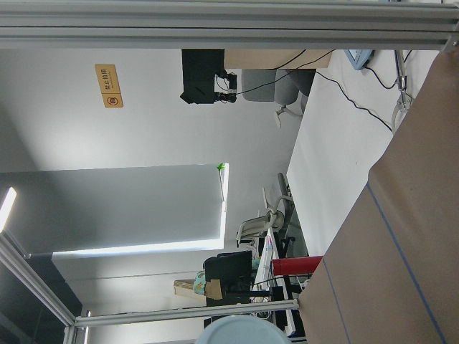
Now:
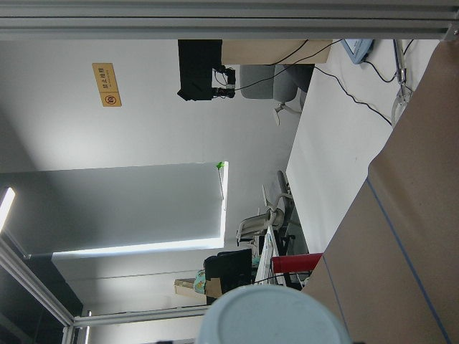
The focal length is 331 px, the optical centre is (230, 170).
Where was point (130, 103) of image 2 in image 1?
[132, 105]
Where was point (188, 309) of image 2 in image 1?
[189, 311]
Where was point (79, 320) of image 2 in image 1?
[81, 320]
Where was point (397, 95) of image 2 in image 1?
[398, 102]
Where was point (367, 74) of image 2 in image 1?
[368, 80]
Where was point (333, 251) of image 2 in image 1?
[333, 255]
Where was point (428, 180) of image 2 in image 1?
[427, 187]
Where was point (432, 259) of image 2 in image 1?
[430, 264]
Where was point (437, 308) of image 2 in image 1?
[434, 312]
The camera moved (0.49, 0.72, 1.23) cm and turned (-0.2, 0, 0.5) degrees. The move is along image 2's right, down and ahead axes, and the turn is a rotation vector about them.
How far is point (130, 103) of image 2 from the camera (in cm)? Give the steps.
In image 1: (132, 105)
Lens distortion: small
Without the rotation = (132, 105) rotated by (0.2, 0, -0.5) degrees = (131, 105)
Shift in y = 105 - 103 = 2 px, too small to triangulate
Estimated depth: about 283.4 cm
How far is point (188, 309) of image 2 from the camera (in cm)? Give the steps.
In image 1: (189, 311)
Lens distortion: small
Without the rotation = (189, 311) rotated by (0.2, 0, -0.5) degrees = (190, 310)
Shift in x = 190 - 188 = 2 px, too small to triangulate
Estimated depth: about 133.3 cm
